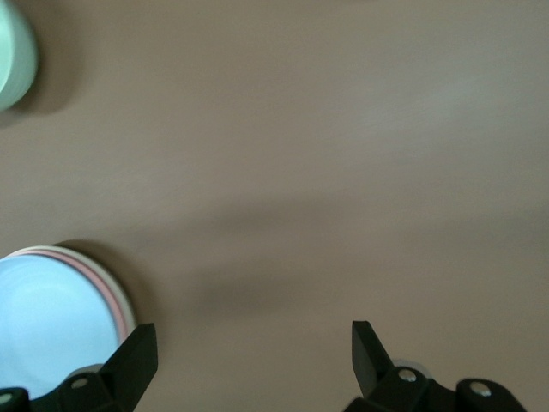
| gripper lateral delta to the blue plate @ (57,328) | Left 235 mm. |
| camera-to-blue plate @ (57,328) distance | 372 mm. |
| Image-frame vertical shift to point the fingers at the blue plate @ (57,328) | Down. |
